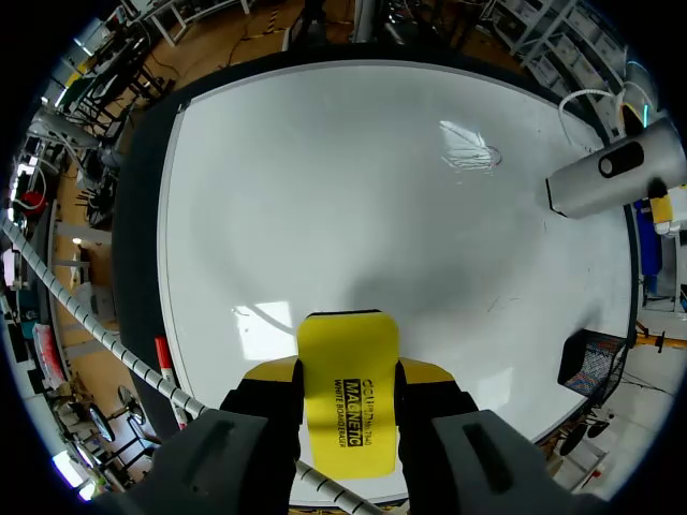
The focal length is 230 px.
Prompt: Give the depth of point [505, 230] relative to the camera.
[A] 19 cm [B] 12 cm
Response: [A] 19 cm

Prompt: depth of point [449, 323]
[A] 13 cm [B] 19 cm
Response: [B] 19 cm

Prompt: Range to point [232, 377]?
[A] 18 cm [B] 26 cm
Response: [A] 18 cm

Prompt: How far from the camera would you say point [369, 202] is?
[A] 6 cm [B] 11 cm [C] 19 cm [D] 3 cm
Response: [C] 19 cm

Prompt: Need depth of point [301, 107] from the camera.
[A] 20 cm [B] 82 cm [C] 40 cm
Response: [A] 20 cm

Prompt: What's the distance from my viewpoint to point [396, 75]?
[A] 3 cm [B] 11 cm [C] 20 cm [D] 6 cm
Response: [C] 20 cm

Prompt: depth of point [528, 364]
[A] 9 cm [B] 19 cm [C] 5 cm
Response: [B] 19 cm

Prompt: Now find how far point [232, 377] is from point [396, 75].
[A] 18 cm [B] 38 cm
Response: [B] 38 cm

